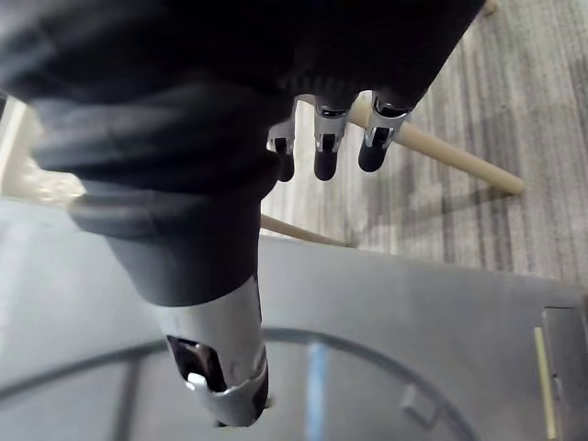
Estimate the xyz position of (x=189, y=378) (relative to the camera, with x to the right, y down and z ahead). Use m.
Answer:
(-0.024, 0.036, 0.068)

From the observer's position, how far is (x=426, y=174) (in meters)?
0.566

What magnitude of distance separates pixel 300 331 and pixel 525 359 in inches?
9.27

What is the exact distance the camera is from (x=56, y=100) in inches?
1.59

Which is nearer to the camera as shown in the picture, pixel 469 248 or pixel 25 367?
pixel 25 367

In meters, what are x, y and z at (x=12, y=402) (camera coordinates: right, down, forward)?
(-0.108, 0.067, 0.103)

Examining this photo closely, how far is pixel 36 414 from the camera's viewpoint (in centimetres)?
10.6

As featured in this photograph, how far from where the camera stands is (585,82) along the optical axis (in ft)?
1.177

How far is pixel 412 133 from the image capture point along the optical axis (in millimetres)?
335

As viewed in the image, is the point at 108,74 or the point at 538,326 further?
the point at 538,326

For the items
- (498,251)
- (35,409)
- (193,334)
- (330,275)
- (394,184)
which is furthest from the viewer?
(394,184)

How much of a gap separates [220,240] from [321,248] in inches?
5.57

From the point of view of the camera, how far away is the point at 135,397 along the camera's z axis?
12.4 cm

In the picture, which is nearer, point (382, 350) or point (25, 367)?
point (25, 367)

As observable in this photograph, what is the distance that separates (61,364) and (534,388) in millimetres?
362

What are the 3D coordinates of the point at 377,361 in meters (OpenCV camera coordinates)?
(0.059, 0.088, 0.187)

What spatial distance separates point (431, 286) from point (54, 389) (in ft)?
0.787

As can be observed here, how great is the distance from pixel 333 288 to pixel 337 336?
3.1 centimetres

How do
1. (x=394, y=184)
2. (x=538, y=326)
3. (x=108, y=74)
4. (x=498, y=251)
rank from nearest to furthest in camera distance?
(x=108, y=74), (x=538, y=326), (x=498, y=251), (x=394, y=184)

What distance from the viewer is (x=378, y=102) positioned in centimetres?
12.0

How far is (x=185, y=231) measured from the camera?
0.161ft

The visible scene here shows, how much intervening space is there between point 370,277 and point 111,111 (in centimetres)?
18.9

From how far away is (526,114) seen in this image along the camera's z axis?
1.375ft
